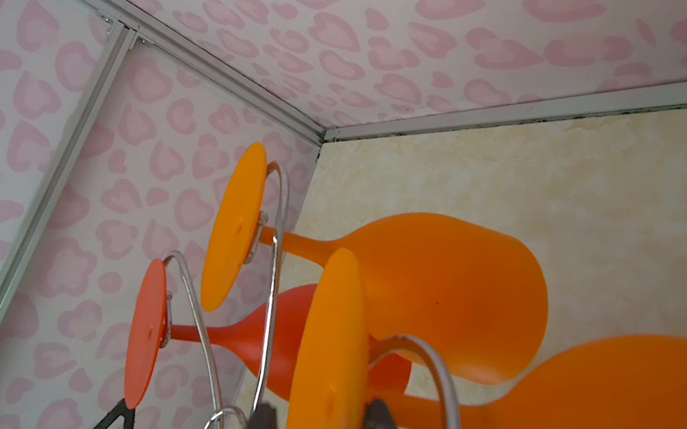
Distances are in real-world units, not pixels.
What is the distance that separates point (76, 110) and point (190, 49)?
0.205 meters

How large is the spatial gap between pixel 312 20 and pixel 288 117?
31.5cm

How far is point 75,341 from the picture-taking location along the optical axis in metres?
0.689

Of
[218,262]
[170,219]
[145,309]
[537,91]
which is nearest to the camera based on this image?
[218,262]

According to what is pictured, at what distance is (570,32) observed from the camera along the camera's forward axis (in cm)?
41.7

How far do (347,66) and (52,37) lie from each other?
1.469 feet

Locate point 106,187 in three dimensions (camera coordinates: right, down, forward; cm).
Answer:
(-38.7, -4.1, 69.2)

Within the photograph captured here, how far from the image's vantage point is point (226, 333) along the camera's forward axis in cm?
26.5

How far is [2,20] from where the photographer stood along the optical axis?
0.583 meters

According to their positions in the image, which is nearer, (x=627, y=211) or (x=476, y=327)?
(x=476, y=327)

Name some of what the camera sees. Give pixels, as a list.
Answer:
- orange wine glass (322,379)

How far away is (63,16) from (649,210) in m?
0.777

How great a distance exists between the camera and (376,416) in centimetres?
9.0

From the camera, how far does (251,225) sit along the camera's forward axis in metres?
0.186

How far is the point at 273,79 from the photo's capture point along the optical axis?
0.756 m

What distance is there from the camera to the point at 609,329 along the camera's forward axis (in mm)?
394

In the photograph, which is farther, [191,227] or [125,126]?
[191,227]

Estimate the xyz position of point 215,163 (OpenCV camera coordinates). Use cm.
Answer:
(-24.0, -8.9, 79.7)
